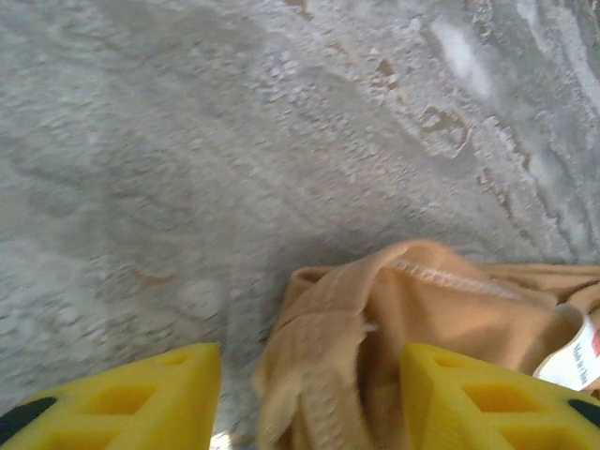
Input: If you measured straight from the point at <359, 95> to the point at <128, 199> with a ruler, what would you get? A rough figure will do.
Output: I'd say 3 in.
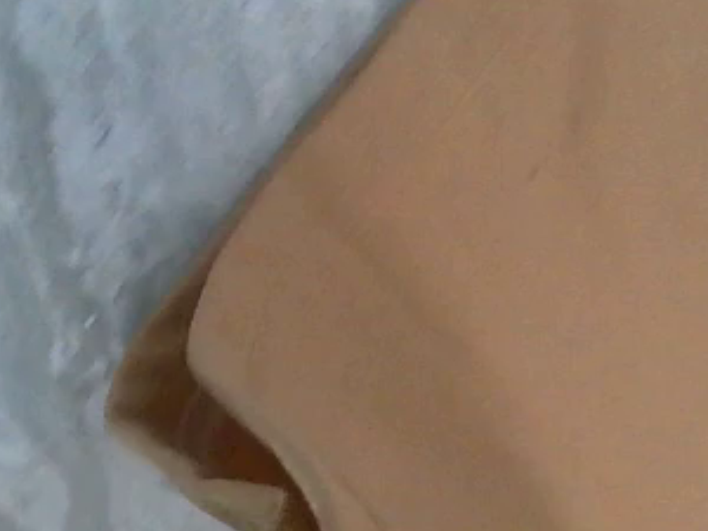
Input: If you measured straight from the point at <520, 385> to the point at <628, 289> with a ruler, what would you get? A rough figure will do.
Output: I'd say 1 in.
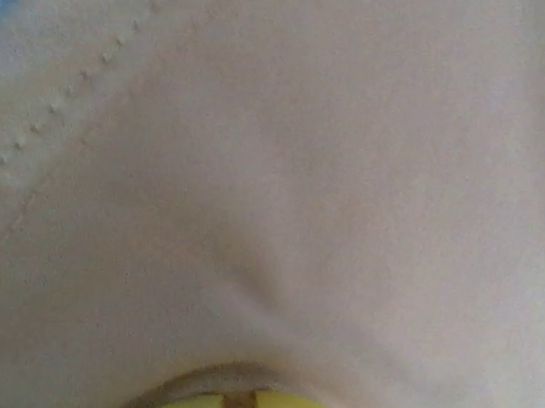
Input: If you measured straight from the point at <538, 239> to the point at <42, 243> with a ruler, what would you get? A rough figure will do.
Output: I'd say 4 in.
